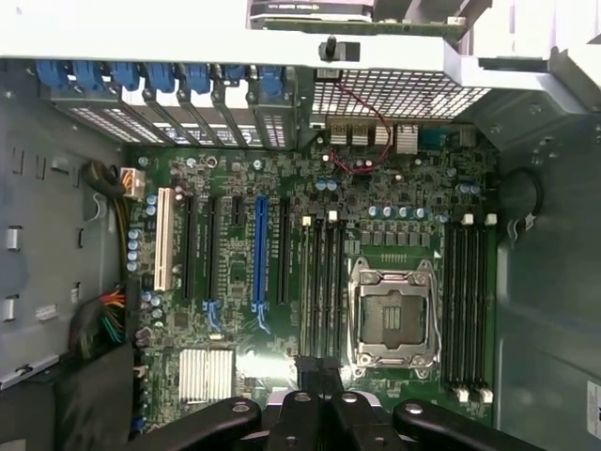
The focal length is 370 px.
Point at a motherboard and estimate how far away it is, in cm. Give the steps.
Pixel: (272, 257)
Edges: (140, 280), (494, 274)
Apparent size = √((494 − 140)² + (280 − 274)²) = 354 px
Actual size ≈ 30.8 cm
Distance = focal length × actual size ÷ apparent size = 370 × 30.8 ÷ 354 = 32.2 cm
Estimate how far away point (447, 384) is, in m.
0.32
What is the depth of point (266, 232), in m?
0.32
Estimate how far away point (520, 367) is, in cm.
28.7
